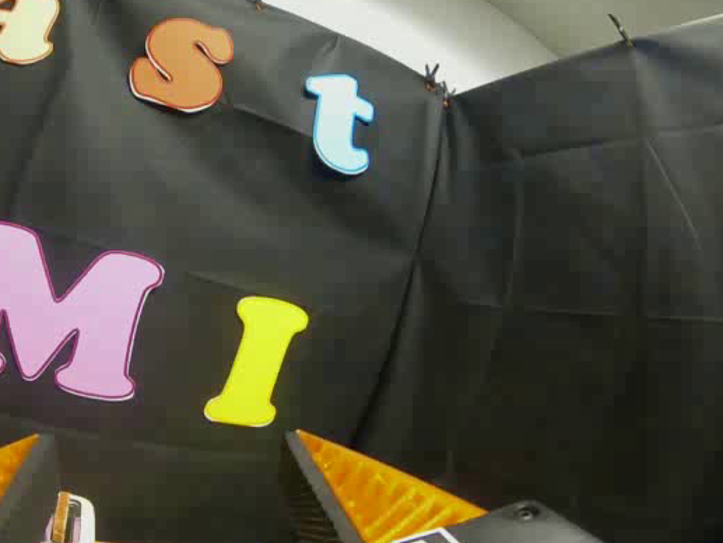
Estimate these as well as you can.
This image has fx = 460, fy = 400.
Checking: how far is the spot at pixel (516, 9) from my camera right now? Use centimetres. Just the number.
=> 148.9
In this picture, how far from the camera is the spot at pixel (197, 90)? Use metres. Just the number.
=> 0.786
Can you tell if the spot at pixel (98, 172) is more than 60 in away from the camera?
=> no
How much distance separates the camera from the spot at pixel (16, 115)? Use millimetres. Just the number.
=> 565
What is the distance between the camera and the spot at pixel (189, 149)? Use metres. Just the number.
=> 0.774
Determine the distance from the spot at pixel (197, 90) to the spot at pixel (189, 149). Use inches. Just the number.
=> 5.8
